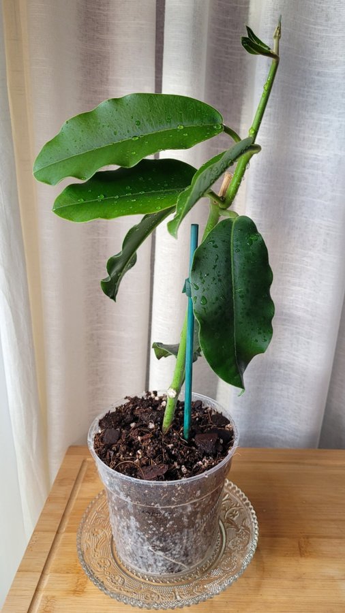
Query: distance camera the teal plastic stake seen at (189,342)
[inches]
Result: 21.8 inches
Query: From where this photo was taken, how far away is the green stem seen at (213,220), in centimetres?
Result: 53.9 centimetres
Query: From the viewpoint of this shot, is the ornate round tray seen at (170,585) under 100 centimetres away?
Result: yes
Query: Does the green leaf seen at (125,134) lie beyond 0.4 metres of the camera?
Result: yes
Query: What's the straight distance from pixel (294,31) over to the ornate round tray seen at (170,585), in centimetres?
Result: 54.3 centimetres
